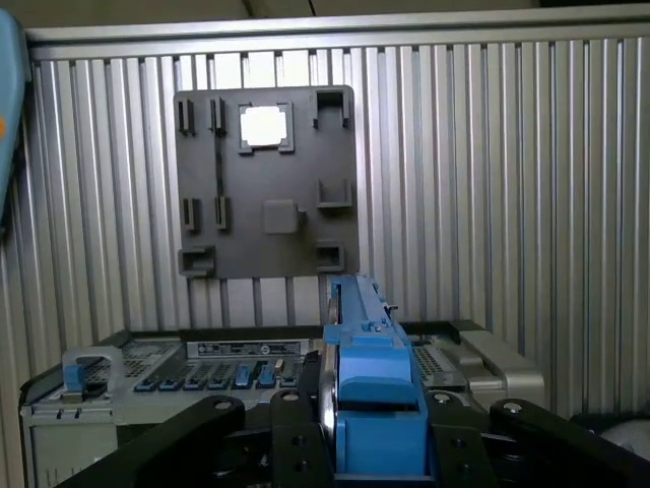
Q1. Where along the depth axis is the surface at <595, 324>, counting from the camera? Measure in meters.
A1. It's roughly 0.480 m from the lens.

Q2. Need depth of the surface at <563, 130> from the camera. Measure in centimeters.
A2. The depth is 46.6 cm.

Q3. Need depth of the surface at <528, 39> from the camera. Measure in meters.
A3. It's about 0.461 m away.

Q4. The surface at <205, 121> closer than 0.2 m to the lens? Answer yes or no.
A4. No

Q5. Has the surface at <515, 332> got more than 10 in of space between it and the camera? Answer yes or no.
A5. Yes

